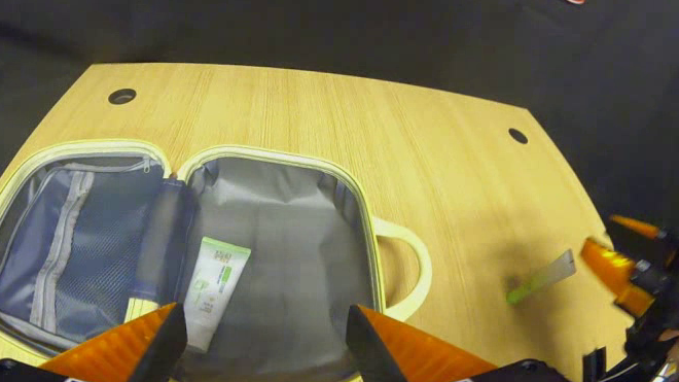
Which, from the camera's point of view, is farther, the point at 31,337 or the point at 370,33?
the point at 370,33

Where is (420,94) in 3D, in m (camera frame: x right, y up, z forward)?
(0.204, 0.257, 0.749)

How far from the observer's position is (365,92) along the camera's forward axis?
0.698 metres

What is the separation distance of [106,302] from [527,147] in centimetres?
85.9

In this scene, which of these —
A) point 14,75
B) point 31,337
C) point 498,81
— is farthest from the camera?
point 498,81

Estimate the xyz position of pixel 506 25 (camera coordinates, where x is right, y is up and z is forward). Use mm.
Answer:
(398, 395, 576)

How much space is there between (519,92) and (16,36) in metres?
1.169

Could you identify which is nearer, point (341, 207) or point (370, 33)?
point (341, 207)

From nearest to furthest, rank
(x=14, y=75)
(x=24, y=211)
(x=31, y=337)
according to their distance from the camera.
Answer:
(x=31, y=337) < (x=24, y=211) < (x=14, y=75)

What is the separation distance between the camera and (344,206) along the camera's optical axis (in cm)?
42.6

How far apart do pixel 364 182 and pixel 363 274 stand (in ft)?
0.659

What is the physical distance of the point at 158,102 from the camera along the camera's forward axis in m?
0.529

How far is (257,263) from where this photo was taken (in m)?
0.370

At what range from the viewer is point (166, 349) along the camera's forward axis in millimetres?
102

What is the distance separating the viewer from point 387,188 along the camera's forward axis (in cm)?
51.6

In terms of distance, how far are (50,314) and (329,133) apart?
1.718ft

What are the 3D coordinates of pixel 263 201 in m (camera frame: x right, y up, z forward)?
(-0.101, -0.016, 0.433)

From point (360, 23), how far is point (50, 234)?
25.44 inches

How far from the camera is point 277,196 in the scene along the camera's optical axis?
43.6cm

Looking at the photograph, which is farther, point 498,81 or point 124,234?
point 498,81

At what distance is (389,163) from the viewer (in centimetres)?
55.8

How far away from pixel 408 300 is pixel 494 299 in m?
0.191

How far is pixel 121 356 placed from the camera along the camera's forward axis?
0.080 m
